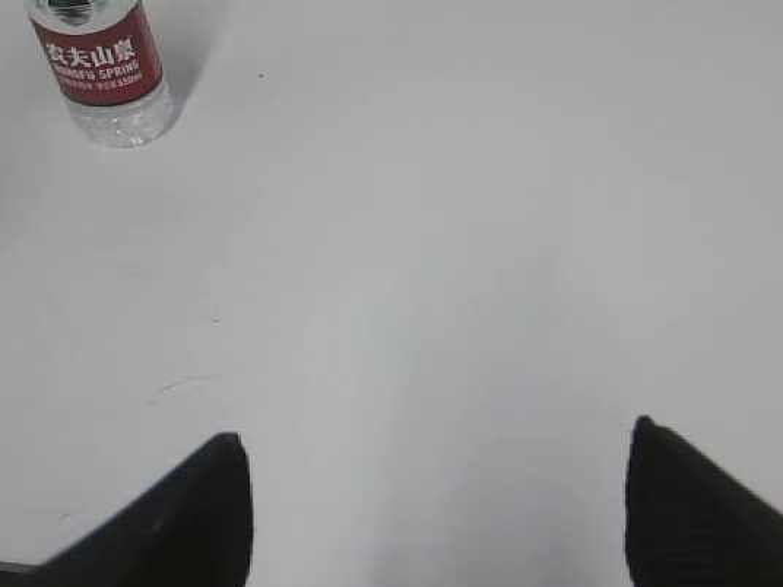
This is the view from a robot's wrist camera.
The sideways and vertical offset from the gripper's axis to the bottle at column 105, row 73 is 0.18 metres to the left and 0.03 metres up.
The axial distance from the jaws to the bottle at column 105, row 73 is 0.34 metres.
